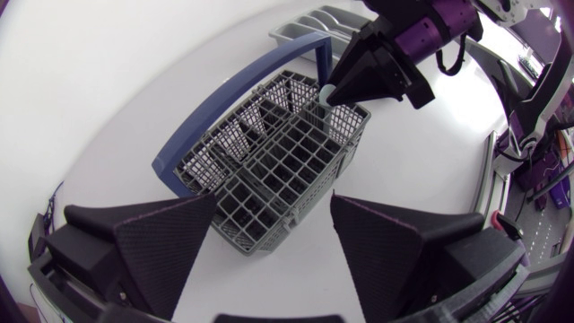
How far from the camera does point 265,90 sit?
27.8cm

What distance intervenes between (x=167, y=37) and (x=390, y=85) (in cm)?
66.3

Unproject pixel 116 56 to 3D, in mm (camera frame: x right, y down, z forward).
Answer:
(-490, -270, 422)

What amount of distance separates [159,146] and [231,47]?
378mm

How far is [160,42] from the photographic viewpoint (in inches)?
20.31

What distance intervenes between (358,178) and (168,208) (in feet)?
1.005

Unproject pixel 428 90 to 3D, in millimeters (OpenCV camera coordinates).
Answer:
(113, -43, 119)

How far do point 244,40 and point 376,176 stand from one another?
552 mm

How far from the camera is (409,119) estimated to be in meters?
0.358

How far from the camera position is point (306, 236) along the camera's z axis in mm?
280

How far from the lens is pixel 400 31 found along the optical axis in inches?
5.42

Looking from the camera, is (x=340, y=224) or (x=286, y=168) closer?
(x=340, y=224)

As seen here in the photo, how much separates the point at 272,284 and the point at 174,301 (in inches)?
9.51

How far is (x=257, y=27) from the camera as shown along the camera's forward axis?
0.629m

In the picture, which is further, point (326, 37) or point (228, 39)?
point (228, 39)

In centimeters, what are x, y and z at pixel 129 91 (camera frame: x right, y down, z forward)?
(-49.5, -18.1, 52.6)

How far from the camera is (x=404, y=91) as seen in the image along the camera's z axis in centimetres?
13.5

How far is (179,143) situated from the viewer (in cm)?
13.0

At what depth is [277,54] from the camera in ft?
0.522

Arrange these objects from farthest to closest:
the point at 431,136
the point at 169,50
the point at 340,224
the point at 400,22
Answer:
the point at 169,50 > the point at 431,136 > the point at 400,22 > the point at 340,224

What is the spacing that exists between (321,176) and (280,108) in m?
0.101

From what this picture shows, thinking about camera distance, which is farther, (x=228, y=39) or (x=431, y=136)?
(x=228, y=39)

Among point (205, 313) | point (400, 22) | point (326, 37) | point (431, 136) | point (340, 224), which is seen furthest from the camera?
point (431, 136)
